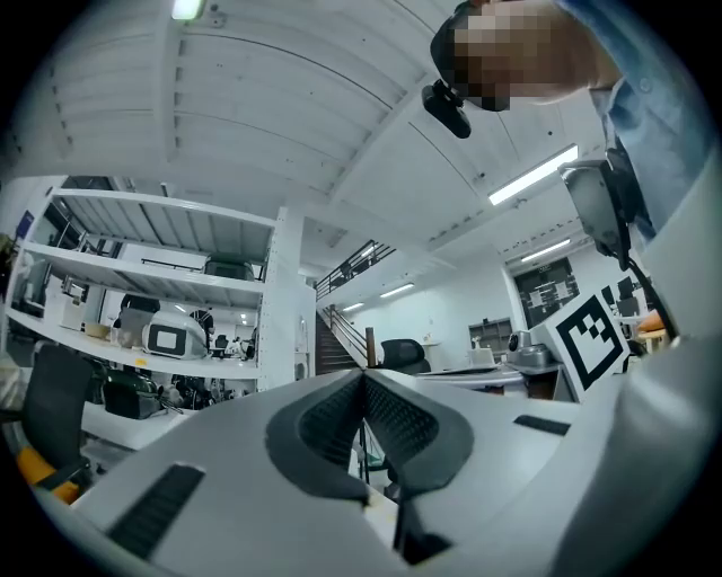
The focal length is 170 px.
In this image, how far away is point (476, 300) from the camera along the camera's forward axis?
3.225m

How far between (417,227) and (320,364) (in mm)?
3051

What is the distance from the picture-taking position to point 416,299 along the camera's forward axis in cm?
440.4

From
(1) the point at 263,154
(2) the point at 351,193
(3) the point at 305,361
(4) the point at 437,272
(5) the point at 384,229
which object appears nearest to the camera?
(1) the point at 263,154

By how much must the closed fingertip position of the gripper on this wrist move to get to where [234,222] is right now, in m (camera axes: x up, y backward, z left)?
(0.464, -0.770, 0.799)

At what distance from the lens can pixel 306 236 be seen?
17.616 ft

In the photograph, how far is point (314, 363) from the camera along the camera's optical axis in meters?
2.996

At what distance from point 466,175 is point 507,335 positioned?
2.870 metres

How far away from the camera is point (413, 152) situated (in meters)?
1.431

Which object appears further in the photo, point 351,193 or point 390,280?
point 390,280

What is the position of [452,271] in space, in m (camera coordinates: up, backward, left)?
(0.411, -3.751, -2.182)

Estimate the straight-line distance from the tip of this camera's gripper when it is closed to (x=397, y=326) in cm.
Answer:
480.5

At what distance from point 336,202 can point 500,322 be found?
11.628ft

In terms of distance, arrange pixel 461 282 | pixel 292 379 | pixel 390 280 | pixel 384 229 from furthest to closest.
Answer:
1. pixel 390 280
2. pixel 461 282
3. pixel 384 229
4. pixel 292 379

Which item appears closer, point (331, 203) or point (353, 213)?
point (331, 203)

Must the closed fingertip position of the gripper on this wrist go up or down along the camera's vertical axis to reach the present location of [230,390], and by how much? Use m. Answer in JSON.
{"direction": "down", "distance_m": 0.848}

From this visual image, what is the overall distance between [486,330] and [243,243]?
402.1 centimetres

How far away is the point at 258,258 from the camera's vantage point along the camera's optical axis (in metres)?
1.311

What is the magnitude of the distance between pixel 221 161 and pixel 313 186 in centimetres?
106.7

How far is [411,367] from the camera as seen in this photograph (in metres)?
1.011

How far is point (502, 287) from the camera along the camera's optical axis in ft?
9.351

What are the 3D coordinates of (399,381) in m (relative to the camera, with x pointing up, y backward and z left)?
(-0.053, -0.089, -0.022)

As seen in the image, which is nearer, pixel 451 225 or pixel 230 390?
pixel 230 390

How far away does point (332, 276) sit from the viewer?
252.41 inches

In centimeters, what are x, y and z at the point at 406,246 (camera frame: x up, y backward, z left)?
(69.0, -269.0, -74.6)

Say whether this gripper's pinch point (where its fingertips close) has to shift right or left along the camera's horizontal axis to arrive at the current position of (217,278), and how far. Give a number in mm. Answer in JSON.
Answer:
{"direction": "left", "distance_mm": 701}

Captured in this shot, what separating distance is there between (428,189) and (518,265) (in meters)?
4.206
